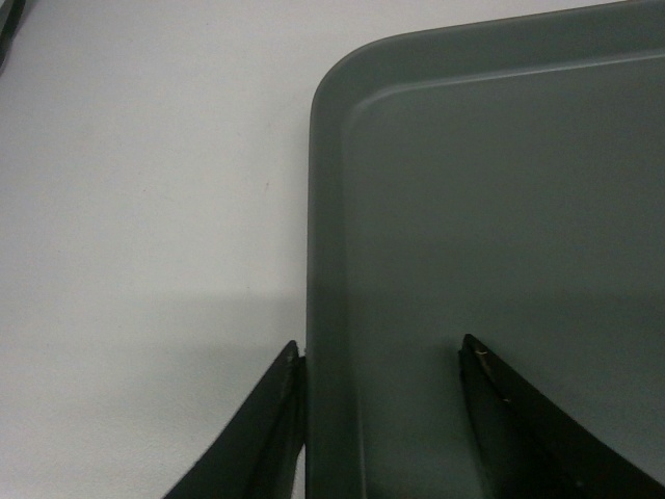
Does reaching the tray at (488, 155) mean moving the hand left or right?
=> Right
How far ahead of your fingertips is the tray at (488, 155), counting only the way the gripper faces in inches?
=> 2.3 inches
